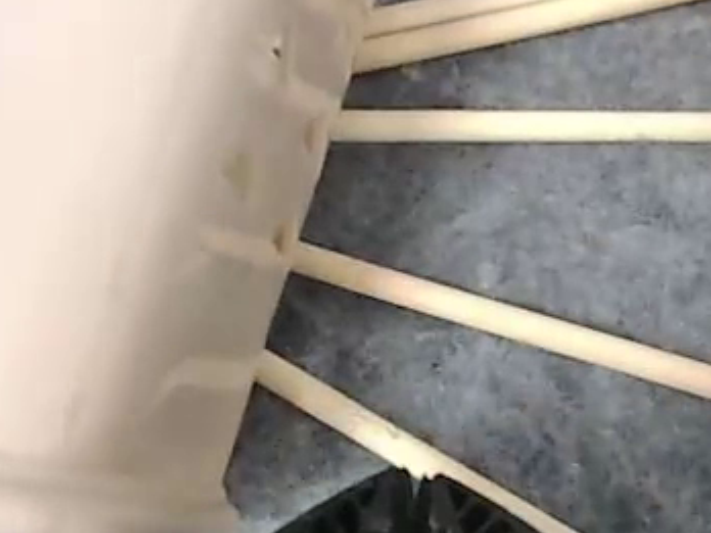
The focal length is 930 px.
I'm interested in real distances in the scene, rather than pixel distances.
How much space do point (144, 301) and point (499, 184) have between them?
81 millimetres

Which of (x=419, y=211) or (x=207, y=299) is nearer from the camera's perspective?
(x=207, y=299)

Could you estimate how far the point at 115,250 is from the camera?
0.329ft

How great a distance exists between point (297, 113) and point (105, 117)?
0.115 ft

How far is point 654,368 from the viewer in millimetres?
146

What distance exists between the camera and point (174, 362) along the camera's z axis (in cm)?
10.9

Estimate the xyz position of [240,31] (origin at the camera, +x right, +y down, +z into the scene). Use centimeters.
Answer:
(-1.3, -2.7, 11.0)

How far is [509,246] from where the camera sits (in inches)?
6.32

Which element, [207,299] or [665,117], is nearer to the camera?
[207,299]

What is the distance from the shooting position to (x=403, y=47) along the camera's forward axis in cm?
17.3

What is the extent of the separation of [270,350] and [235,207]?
4.7 cm

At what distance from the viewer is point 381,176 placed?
16.8 centimetres

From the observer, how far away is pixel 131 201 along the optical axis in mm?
102

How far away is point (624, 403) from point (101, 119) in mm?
92

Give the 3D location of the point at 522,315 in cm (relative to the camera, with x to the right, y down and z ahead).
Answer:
(2.7, 0.8, 15.2)

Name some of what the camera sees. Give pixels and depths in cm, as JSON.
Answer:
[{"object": "tipped-over basket", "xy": [54, 168], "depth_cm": 10.0}]

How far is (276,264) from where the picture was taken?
139 mm
